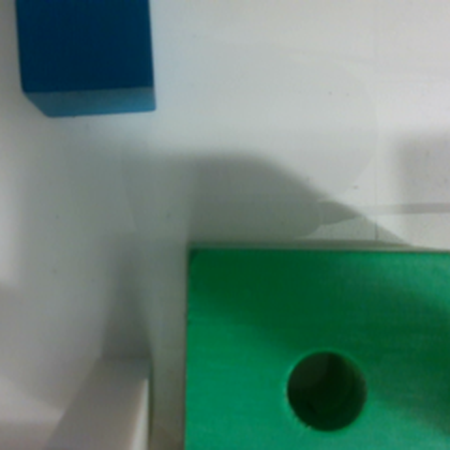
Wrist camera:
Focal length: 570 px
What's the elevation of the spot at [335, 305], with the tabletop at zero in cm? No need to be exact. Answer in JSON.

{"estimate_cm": 3}

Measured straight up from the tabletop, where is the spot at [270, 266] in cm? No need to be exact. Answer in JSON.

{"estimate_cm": 3}

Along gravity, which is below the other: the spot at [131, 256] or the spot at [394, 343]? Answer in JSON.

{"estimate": "spot at [131, 256]"}

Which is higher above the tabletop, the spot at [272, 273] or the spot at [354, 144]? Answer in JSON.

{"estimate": "spot at [272, 273]"}

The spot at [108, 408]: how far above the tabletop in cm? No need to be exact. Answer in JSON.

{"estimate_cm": 4}

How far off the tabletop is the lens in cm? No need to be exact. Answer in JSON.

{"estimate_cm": 15}

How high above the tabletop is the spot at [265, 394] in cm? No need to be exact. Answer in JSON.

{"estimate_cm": 3}

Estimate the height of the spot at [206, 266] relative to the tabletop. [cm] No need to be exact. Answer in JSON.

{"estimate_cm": 3}

